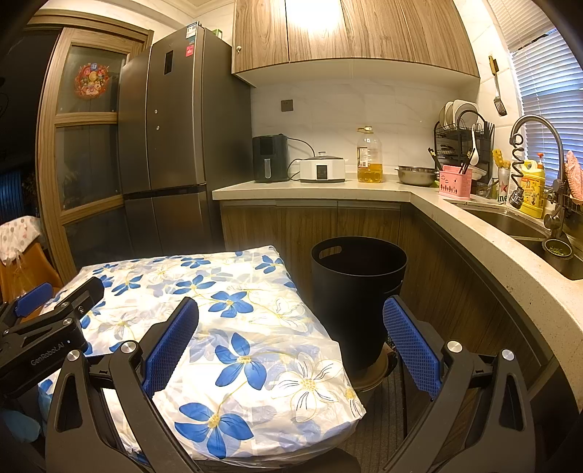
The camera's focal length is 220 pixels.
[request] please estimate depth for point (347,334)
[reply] 45.4 centimeters
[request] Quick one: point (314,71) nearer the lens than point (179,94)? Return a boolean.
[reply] false
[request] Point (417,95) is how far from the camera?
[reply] 113.0 centimeters
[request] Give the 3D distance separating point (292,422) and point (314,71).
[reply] 158.4 centimeters
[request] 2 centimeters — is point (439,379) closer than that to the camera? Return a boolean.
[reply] false
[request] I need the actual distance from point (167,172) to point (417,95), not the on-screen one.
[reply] 164.5 centimeters
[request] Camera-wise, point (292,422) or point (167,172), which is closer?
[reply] point (292,422)
